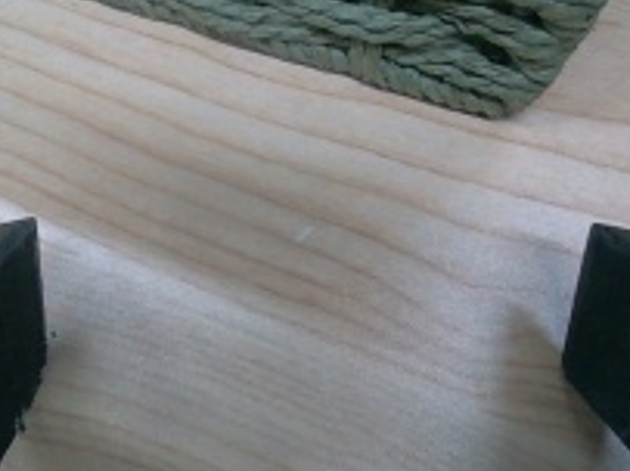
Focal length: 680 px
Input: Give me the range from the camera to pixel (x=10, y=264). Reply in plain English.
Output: The picture puts pixel (x=10, y=264) at a depth of 7.3cm.
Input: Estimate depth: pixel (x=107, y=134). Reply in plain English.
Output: Judging by eye, pixel (x=107, y=134) is 11.6cm from the camera.
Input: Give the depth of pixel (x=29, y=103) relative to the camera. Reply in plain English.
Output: From where the picture was taken, pixel (x=29, y=103) is about 11.8cm away.
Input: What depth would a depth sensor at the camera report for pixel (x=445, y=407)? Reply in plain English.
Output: From the viewpoint of this photo, pixel (x=445, y=407) is 10.0cm away.
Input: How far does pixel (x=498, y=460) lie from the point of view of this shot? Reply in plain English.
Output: Pixel (x=498, y=460) has a depth from the camera of 9.7cm.
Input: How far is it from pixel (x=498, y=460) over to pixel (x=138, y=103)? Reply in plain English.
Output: A string stretched from pixel (x=498, y=460) to pixel (x=138, y=103) would measure 8.3cm.
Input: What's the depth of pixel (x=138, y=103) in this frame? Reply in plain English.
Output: The scene depth at pixel (x=138, y=103) is 12.0cm.
